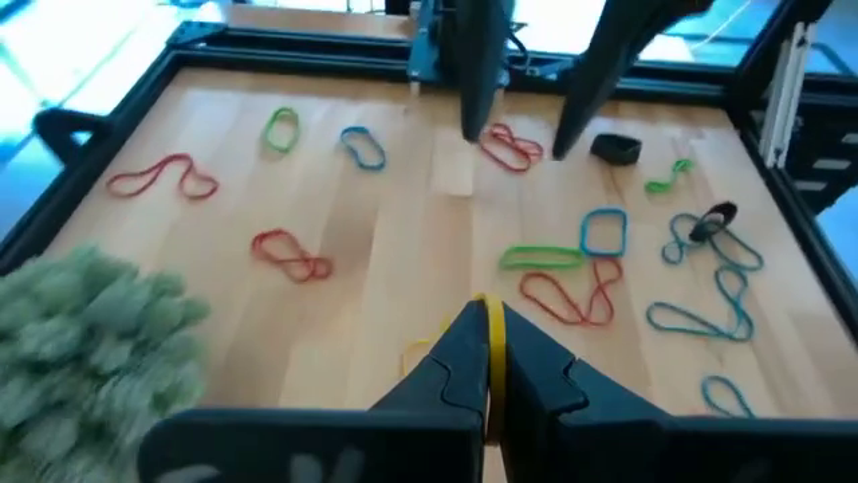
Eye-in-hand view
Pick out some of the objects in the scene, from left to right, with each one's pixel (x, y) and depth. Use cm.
- black plastic part: [58, 128]; 44.4 cm
- pale green plush object: [94, 352]; 21.2 cm
- red rubber band: [156, 169]; 44.9 cm
- black plastic part: [188, 32]; 57.4 cm
- red rubber band: [306, 267]; 38.6 cm
- green rubber band: [577, 258]; 40.6 cm
- red rubber band: [601, 289]; 38.6 cm
- black plastic part: [625, 28]; 13.5 cm
- teal rubber band: [673, 252]; 41.4 cm
- green rubber band: [685, 164]; 48.9 cm
- black plastic part: [719, 216]; 42.2 cm
- teal rubber band: [744, 329]; 36.8 cm

